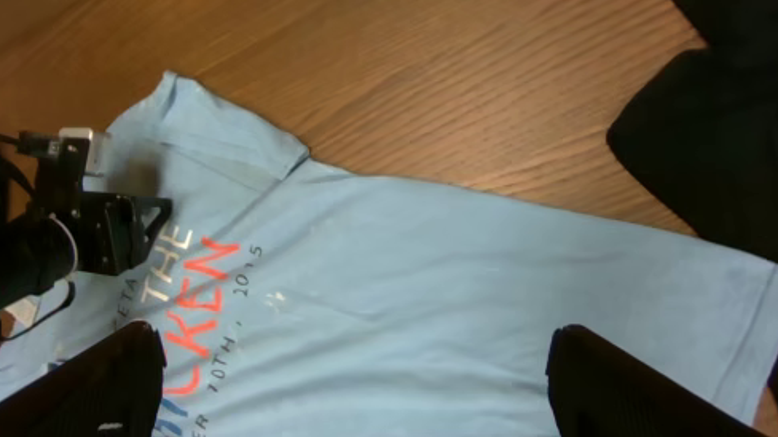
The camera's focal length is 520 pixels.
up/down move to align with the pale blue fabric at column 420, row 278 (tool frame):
22cm down
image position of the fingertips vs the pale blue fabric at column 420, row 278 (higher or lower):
lower
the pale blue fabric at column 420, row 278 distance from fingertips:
38cm
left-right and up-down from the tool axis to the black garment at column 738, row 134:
30cm to the right, 7cm down
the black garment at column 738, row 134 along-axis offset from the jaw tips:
30cm
